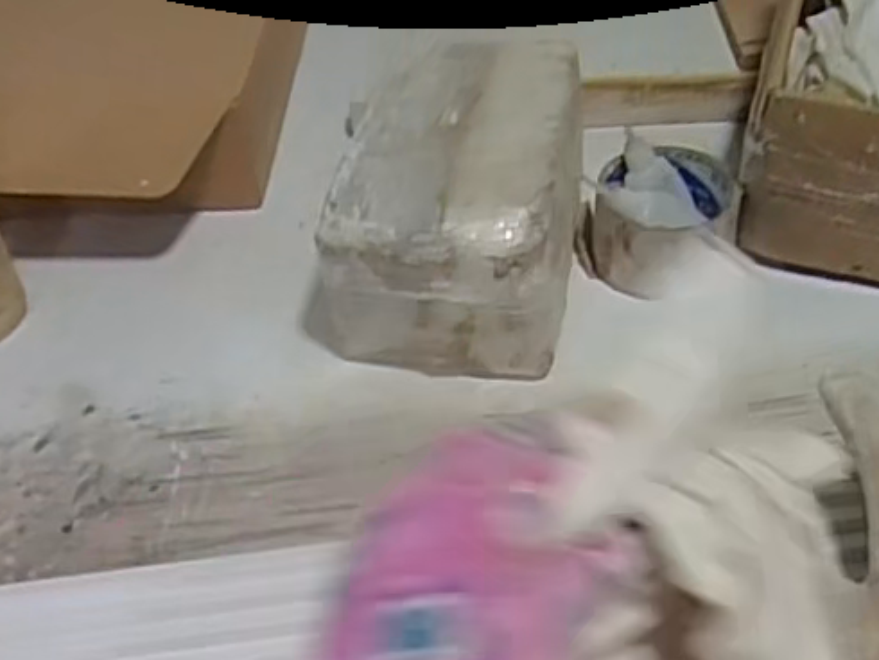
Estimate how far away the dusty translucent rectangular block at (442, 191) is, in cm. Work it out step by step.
Edge pixels: (442, 45), (442, 375)
True span: about 20.1 cm
Span in the image = 375 - 45 = 330 px
Focal length: about 1040 px
Depth = focal length * true span / span in the image = 1040 * 20.1 / 330 = 63.3 cm
